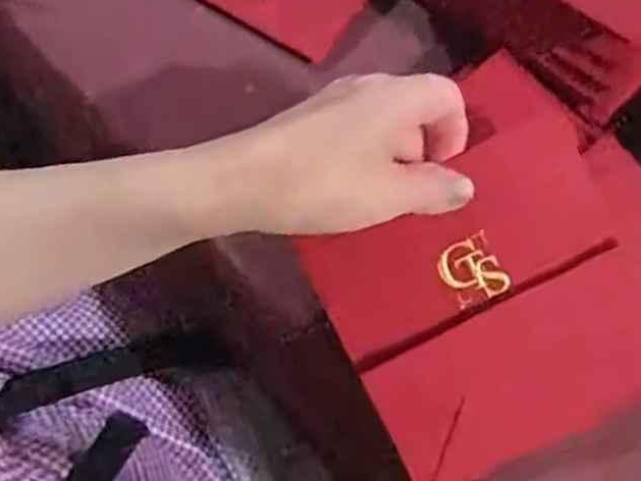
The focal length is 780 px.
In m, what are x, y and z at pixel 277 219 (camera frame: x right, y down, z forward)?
(-0.018, -0.009, 0.325)

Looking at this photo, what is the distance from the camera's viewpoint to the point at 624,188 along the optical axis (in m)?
0.401

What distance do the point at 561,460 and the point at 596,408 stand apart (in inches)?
1.20

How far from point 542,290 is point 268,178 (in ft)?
0.490

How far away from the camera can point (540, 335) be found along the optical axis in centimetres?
37.8

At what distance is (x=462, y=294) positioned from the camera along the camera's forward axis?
37.1 centimetres

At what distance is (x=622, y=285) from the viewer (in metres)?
0.390

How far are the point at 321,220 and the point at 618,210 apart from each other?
16.4 centimetres

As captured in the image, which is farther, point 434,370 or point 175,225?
point 434,370

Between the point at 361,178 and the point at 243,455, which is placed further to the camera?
the point at 243,455

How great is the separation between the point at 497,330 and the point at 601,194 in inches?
3.57

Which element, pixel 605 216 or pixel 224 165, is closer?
pixel 224 165

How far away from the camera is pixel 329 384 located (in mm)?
557

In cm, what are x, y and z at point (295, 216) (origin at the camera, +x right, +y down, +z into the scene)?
(-1.1, -1.0, 32.4)

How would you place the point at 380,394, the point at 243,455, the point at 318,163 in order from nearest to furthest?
the point at 318,163, the point at 380,394, the point at 243,455

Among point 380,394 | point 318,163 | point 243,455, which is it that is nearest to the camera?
point 318,163

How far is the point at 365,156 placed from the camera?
1.029 feet

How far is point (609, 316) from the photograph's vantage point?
388 millimetres

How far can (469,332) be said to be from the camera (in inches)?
14.61

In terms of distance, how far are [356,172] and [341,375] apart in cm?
27.1

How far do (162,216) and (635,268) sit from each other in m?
0.232

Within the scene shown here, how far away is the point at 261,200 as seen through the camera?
0.318 m

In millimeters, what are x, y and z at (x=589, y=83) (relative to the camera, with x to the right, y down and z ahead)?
(133, -78, 388)
